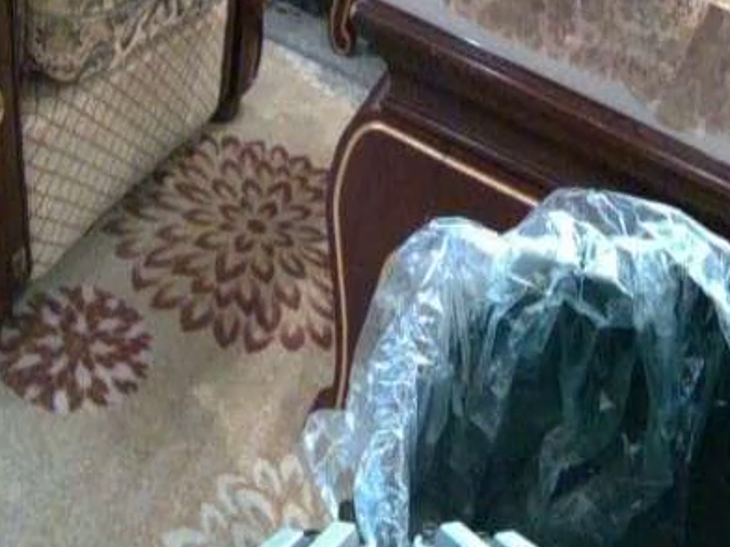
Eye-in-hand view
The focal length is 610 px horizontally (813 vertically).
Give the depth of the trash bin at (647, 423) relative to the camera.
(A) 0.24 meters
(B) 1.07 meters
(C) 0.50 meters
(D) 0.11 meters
A
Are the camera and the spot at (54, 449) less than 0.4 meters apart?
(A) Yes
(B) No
B
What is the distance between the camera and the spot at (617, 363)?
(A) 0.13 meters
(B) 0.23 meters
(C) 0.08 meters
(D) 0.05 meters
B
